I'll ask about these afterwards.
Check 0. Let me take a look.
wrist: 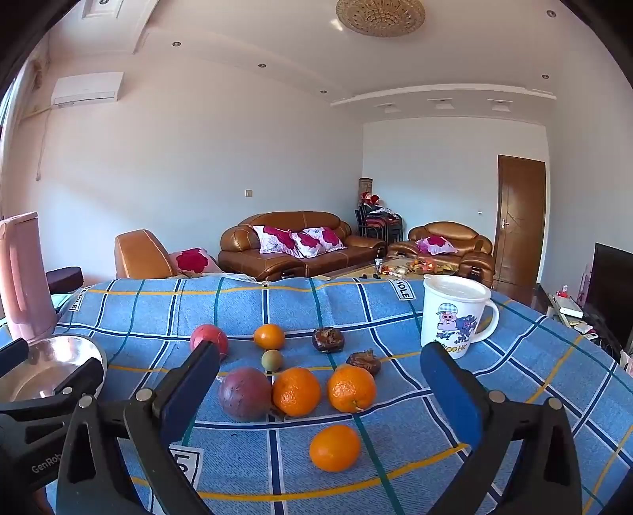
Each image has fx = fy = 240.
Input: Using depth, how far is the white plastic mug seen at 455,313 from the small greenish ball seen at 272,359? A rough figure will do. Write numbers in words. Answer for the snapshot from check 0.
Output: twenty-three centimetres
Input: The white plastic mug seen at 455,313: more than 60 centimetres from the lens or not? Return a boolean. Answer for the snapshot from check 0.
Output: false
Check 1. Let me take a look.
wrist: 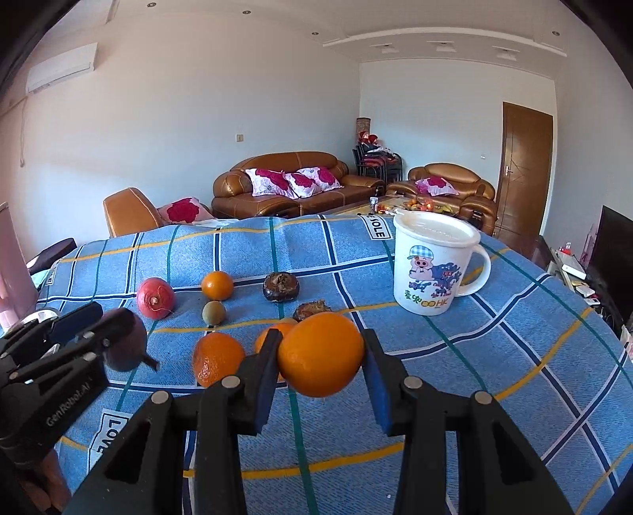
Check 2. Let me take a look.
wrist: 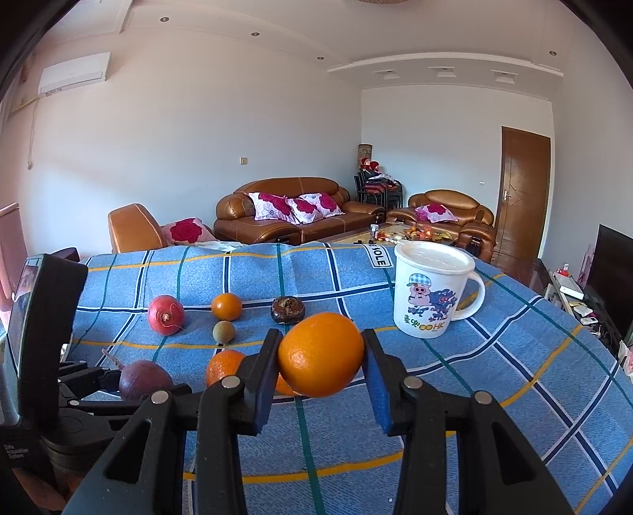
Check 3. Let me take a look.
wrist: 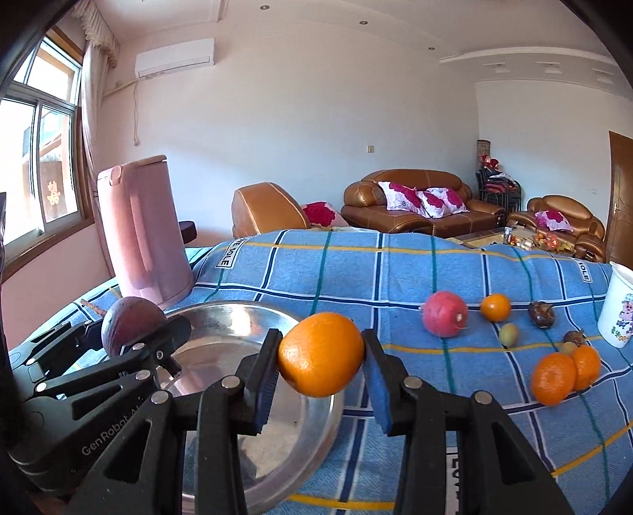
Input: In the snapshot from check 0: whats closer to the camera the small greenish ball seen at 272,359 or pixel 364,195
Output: the small greenish ball seen at 272,359
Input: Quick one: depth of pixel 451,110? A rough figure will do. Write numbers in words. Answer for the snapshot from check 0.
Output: two hundred ninety-six centimetres
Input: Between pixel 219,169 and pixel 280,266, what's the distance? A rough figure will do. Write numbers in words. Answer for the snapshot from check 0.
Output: one hundred thirty-nine centimetres
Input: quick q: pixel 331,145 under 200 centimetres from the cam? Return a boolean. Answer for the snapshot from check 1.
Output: false
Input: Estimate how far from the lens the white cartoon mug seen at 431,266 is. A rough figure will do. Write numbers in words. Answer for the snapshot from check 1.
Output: twenty-two centimetres
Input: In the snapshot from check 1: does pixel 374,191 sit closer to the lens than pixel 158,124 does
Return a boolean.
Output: false
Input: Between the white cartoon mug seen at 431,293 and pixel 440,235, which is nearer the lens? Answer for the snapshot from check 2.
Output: the white cartoon mug seen at 431,293
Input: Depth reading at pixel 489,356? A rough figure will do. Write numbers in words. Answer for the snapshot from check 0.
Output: twenty-six centimetres
